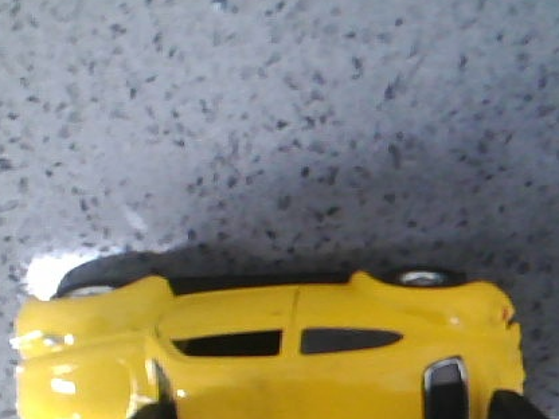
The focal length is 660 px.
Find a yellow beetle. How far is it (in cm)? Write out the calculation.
Pixel: (332, 399)
Opposite edges: (19, 409), (490, 397)
Span in the image = √((490 − 19)² + (409 − 397)²) = 471 px
Actual span ≈ 8.5 cm
Depth = focal length × actual span ÷ span in the image = 660 × 8.5 ÷ 471 = 11.9 cm
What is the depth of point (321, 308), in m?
0.119
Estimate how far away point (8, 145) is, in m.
0.140
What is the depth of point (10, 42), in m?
0.135
